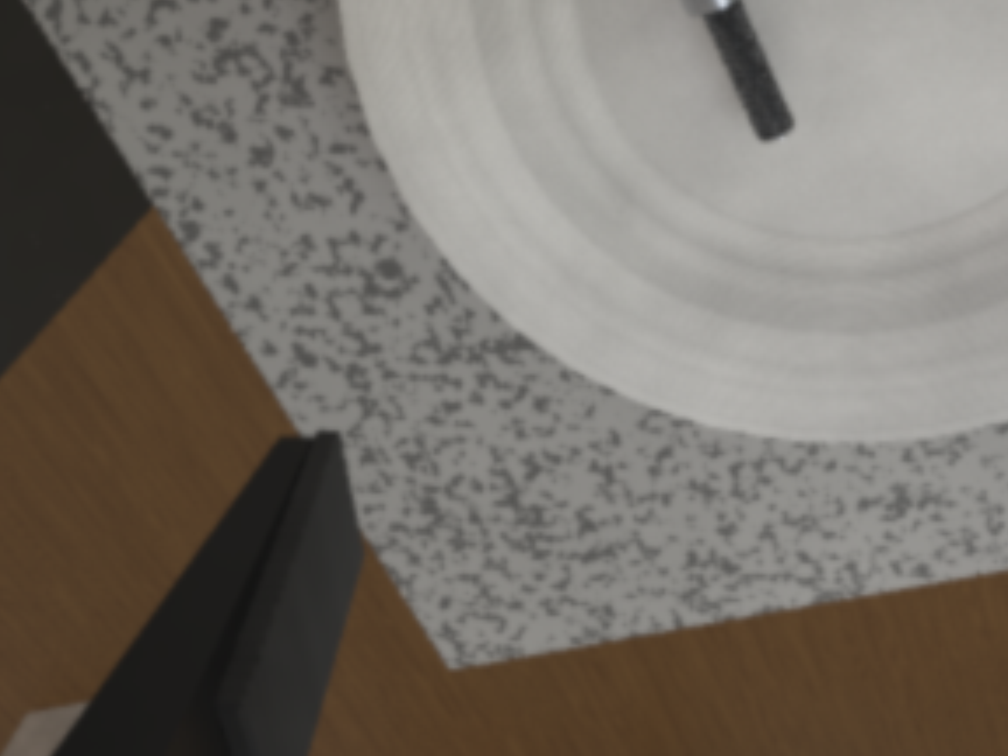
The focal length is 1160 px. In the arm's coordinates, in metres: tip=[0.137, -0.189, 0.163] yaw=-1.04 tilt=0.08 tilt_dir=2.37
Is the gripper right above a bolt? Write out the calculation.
Bolt: pixel (733, 33)
Going straight down, the gripper lands at: (748, 84)
Error right in the picture: about -0.002 m
Error up in the picture: about 0.010 m
Picture right, in the arm's axes = (cos(yaw), sin(yaw)) = (cos(-1.04), sin(-1.04)) = (0.506, -0.862)
Picture up, in the arm's axes = (-sin(yaw), cos(yaw)) = (0.862, 0.506)
Move = error right * picture right + error up * picture up = -0.002 * (0.506, -0.862) + 0.010 * (0.862, 0.506) = (0.008, 0.007) m
Goal = tip + move = (0.137, -0.189) + (0.008, 0.007) = (0.145, -0.182) m
Length of the move = sqrt(0.008^2 + 0.007^2) = 0.011 m
Lined up (within 0.02 m)? 0.011 < 0.02, so yes
